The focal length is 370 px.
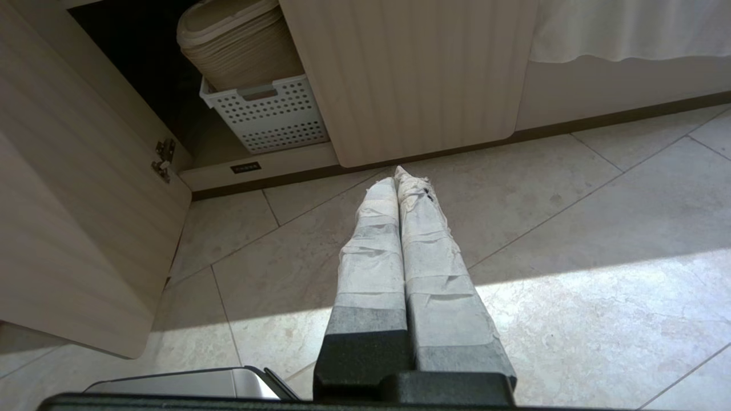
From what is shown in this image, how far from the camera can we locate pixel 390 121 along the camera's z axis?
2.609 ft

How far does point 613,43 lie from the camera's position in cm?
67.4

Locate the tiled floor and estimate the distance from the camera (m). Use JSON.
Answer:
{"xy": [571, 256], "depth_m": 0.725}

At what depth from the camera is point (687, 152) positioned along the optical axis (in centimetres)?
80.9

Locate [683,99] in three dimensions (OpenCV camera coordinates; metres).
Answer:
(0.717, -0.242, 0.832)

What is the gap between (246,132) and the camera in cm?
89.1

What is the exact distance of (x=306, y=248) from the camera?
855mm

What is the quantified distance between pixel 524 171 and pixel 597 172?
154mm

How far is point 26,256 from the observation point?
54.7cm

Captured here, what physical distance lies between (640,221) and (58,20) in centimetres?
116.0

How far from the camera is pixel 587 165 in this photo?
2.739ft

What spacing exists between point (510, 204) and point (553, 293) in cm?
21.4

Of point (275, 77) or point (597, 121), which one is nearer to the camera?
point (275, 77)

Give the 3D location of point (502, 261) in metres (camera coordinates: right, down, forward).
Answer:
(0.271, 0.114, 0.747)

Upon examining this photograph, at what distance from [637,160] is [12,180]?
1.168m

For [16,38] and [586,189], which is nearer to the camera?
[16,38]

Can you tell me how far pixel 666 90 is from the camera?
0.800m

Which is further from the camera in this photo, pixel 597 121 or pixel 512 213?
pixel 597 121
